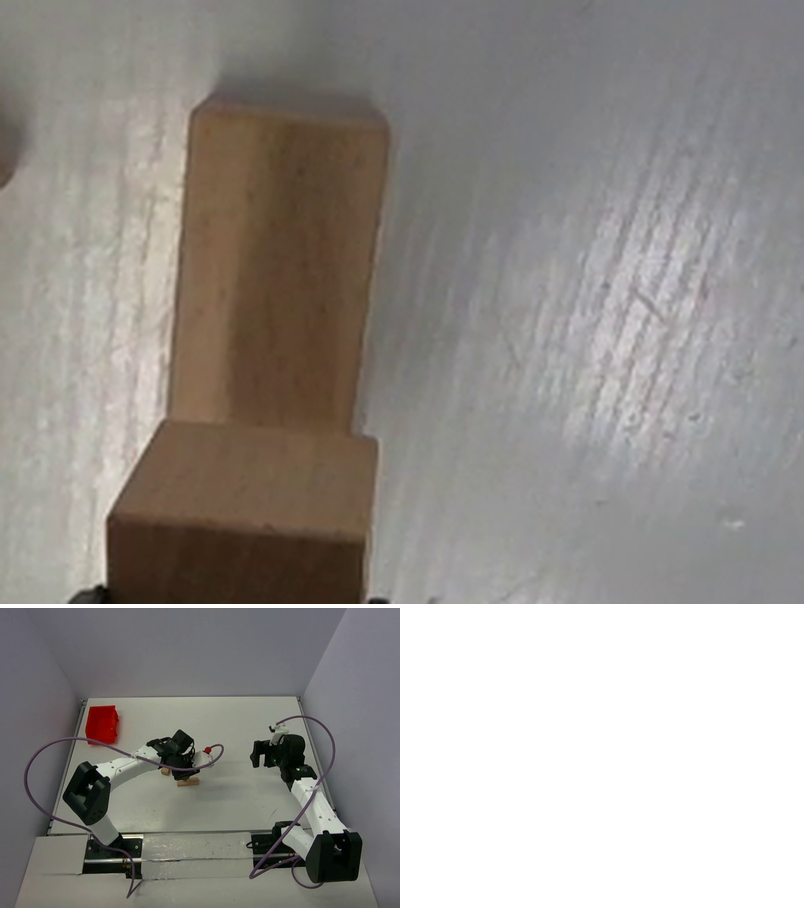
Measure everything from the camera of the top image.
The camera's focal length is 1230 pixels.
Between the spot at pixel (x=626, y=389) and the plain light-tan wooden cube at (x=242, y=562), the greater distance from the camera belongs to the spot at pixel (x=626, y=389).
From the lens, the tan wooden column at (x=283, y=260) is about 18.8 cm away.
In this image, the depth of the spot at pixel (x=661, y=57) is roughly 19.5 cm.
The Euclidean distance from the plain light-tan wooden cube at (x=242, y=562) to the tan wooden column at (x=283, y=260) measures 6.4 cm.
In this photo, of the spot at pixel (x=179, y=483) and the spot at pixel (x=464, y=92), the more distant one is the spot at pixel (x=464, y=92).
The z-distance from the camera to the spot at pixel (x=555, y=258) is 20.3 cm.
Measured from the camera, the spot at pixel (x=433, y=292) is 20.4 cm away.
